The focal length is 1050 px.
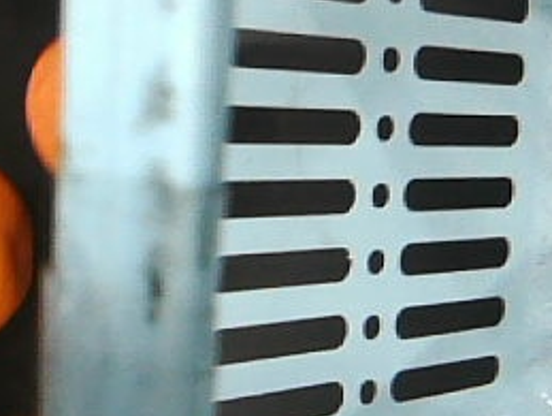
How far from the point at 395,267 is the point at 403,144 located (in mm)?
33

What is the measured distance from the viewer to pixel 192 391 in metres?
0.08

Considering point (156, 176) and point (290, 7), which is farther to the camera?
point (290, 7)

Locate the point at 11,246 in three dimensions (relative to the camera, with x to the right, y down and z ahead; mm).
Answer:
(-120, 18, 471)

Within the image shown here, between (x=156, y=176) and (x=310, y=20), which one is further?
(x=310, y=20)

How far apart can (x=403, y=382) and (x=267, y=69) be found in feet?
0.35

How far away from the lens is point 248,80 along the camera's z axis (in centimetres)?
24.4

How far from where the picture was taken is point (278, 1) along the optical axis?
247 mm

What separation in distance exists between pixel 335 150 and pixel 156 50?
200mm

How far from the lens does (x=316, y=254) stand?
0.898 ft

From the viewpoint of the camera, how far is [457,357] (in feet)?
1.02

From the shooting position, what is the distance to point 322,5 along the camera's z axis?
257 millimetres

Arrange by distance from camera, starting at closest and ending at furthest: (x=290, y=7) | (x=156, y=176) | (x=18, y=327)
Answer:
(x=156, y=176) → (x=290, y=7) → (x=18, y=327)

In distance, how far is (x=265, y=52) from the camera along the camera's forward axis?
0.805ft

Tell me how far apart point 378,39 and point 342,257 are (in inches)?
2.20

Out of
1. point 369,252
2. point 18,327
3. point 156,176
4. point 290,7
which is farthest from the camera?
point 18,327

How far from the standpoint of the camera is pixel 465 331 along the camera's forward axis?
311 millimetres

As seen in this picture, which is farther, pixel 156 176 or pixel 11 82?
pixel 11 82

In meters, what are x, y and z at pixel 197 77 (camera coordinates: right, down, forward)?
(-0.005, -0.009, 0.073)

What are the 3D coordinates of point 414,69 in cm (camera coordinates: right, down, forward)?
(3.5, -3.6, 28.8)

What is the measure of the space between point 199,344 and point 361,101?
8.05 inches

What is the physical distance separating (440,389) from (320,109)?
3.81 inches

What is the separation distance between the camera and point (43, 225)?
508 mm
